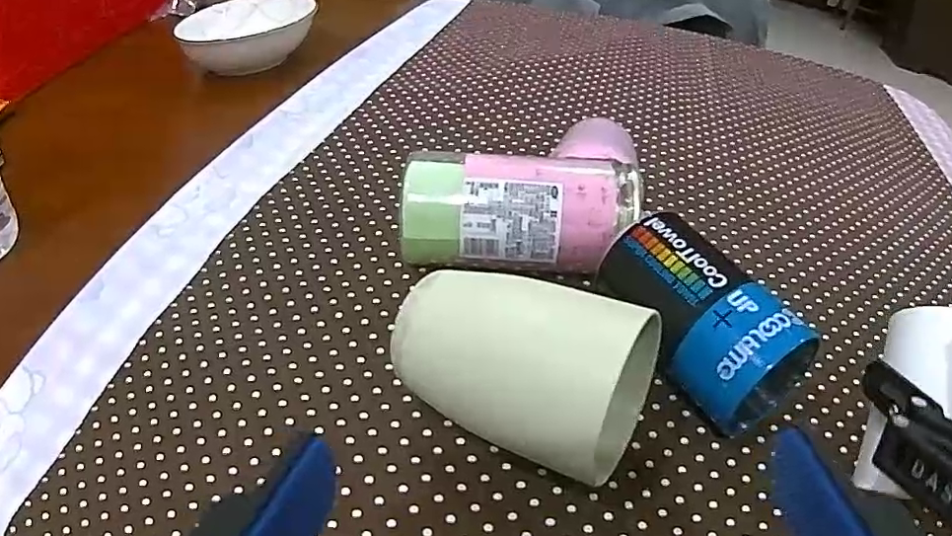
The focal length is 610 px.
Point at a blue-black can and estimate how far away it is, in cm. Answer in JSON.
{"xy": [705, 323], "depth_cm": 26.5}
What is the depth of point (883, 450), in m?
0.196
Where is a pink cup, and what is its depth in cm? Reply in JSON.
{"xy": [602, 140], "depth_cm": 38.9}
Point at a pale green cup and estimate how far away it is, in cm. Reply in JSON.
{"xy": [528, 372], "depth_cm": 22.4}
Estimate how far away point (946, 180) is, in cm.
52.9
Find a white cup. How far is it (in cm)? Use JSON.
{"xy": [942, 362], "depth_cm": 22.0}
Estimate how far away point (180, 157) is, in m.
0.431
